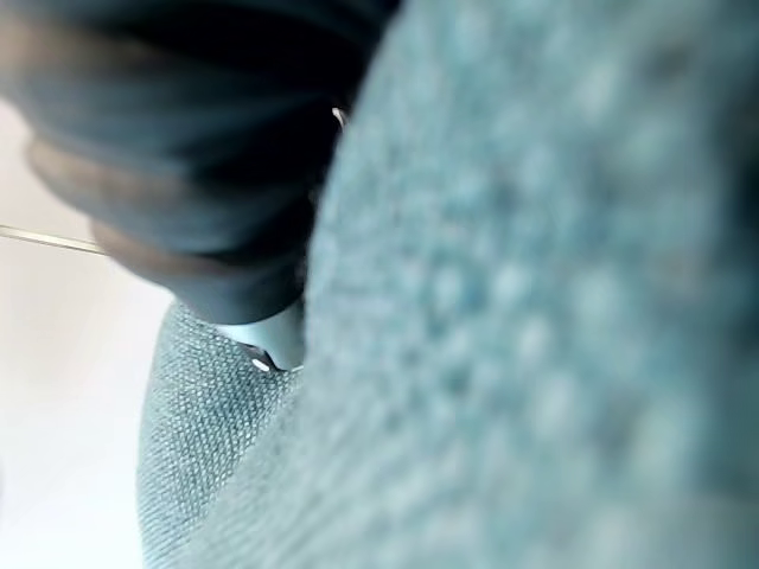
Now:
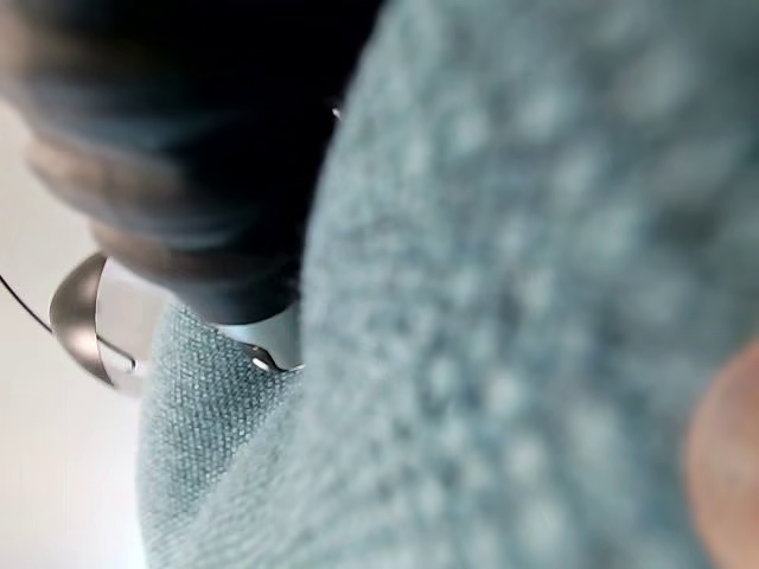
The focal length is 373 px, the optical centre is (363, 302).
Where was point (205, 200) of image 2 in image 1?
on the gripper
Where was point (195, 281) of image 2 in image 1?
on the gripper
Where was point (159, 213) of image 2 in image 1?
on the gripper
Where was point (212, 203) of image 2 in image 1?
on the gripper
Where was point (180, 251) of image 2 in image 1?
on the gripper
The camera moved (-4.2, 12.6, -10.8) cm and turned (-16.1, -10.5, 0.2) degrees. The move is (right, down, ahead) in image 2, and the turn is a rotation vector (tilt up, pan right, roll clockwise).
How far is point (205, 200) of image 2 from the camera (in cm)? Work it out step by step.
Same point in image 1: it moves with the camera, so can't triangulate
Estimated depth ~ 6.1 cm
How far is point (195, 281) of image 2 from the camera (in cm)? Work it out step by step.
Same point in image 1: it moves with the camera, so can't triangulate
Estimated depth ~ 7.3 cm
